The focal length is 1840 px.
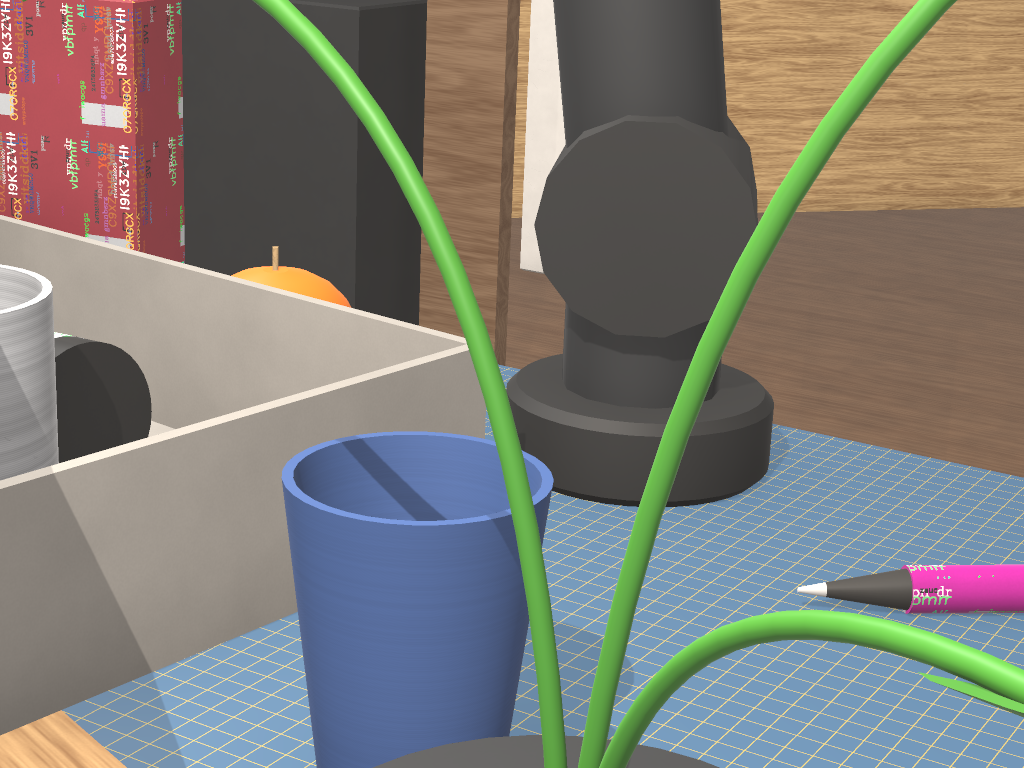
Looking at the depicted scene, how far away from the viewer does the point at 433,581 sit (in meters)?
0.459

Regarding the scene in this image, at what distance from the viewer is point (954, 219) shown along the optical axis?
14.724ft

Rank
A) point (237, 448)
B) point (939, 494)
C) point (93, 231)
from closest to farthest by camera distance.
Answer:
point (237, 448) → point (939, 494) → point (93, 231)

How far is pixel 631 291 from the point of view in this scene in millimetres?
711

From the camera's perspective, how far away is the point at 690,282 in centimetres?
70.7

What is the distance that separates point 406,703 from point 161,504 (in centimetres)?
12.8

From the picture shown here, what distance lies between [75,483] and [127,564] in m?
0.036

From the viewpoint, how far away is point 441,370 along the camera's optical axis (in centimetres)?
65.4

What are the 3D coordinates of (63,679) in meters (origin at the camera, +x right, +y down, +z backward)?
(-0.133, 0.088, -0.546)

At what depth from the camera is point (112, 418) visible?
66.3cm

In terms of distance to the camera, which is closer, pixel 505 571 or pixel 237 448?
pixel 505 571

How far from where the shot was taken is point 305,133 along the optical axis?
257.4 cm

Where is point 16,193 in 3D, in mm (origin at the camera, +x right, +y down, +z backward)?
(-227, -87, -842)

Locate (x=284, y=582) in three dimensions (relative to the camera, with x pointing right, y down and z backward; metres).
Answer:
(-0.076, 0.066, -0.613)

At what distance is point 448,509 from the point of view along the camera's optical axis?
520mm

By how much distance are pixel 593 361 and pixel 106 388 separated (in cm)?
19.6

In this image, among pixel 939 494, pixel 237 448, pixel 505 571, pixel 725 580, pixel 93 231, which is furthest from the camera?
pixel 93 231

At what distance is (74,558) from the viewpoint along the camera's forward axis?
53.9cm

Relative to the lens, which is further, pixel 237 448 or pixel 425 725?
pixel 237 448

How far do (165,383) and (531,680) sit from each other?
0.273m

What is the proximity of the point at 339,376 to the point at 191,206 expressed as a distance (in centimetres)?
205.7

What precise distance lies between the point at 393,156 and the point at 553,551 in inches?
15.45
